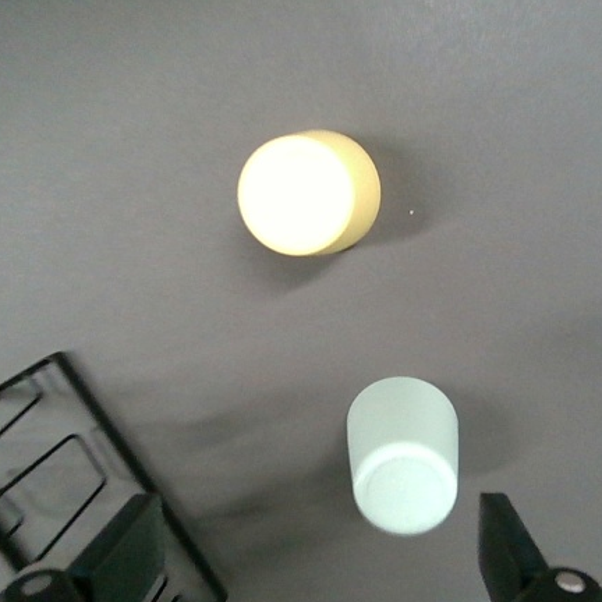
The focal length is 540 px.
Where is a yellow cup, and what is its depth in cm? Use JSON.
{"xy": [308, 194], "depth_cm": 25.8}
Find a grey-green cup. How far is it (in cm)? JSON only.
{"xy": [403, 453], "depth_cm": 28.9}
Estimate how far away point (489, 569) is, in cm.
13.8
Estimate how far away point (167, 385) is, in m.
0.38
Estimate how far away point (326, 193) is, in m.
0.26
